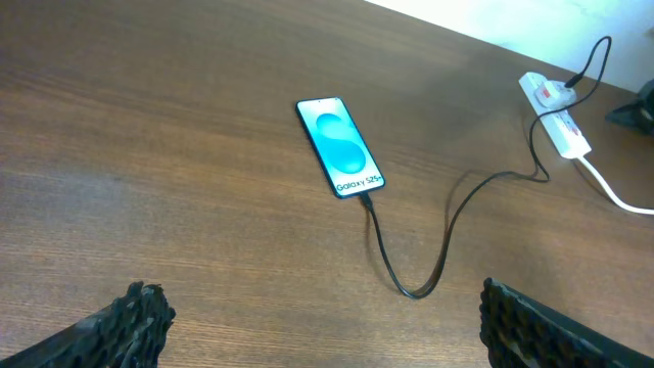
- How far does the camera sit from the spot at pixel [231, 31]?
- ~20.1 inches
- How far does the spot at pixel [189, 127] lie from the point of view of this shot?
- ~15.8 inches
- Judge whether the spot at pixel [115, 343] lies more than 1 inch away from the camera.
- yes
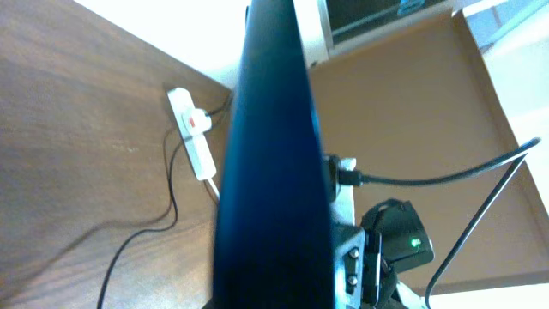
- How far does the camera sit from the spot at pixel [148, 188]?
- ~18.2 inches
- How far does the spot at pixel [342, 216] lie from the point of view of this shot?
- ~9.7 inches
- Judge whether the spot at pixel [457, 38] lies more than 50 inches away from the camera.
- no
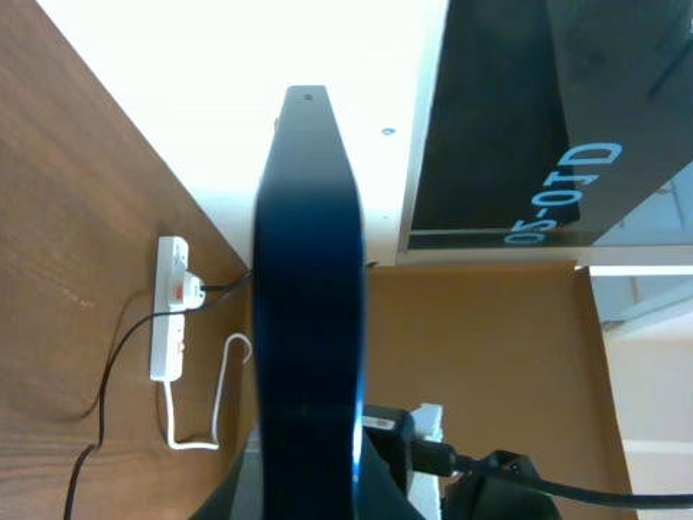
- How far does the camera sit from the spot at pixel [633, 46]?
- ~20.9 inches
- How far does the spot at pixel [676, 304] lie from the point of view of this shot?
- ~60.7 inches
- Judge whether the spot at pixel [458, 207] lies more than 20 inches away from the camera.
- yes
